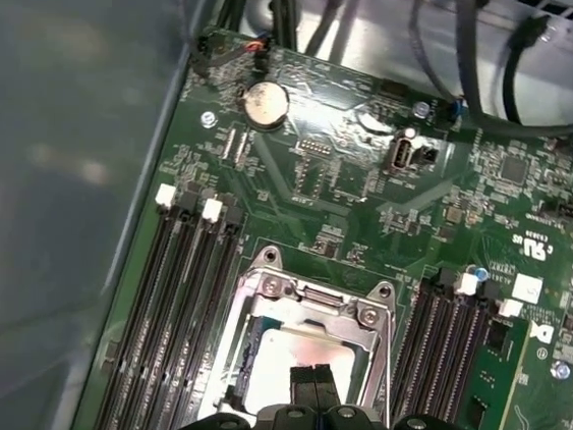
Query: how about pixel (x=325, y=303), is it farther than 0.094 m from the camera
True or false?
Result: True.
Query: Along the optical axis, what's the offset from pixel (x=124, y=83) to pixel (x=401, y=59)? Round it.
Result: 0.07 m.
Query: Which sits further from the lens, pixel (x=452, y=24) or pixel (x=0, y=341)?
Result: Pixel (x=452, y=24).
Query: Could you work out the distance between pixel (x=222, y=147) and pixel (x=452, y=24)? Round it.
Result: 0.14 m.
